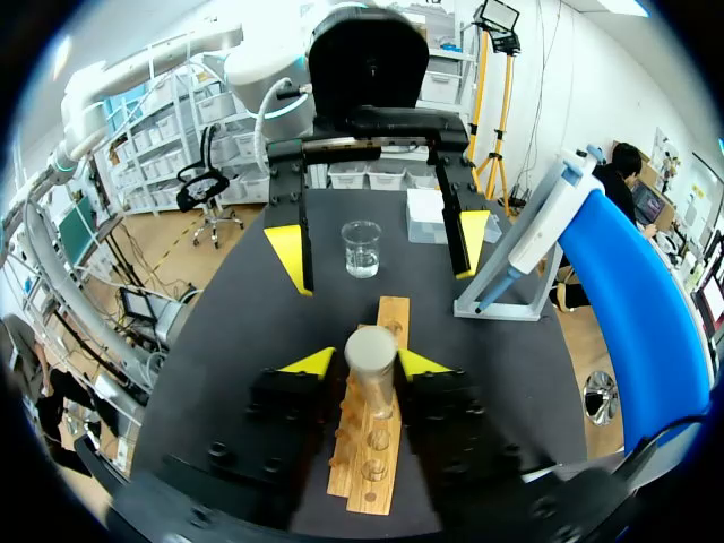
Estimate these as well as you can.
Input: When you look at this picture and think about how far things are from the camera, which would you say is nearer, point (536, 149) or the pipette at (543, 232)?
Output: The pipette at (543, 232)
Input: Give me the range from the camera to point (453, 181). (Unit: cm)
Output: ~13.3 cm
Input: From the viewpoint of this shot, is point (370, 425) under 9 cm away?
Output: No
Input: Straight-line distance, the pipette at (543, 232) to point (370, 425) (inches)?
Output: ~9.2 in
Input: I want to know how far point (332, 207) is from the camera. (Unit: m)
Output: ~0.614 m
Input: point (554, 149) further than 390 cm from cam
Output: No
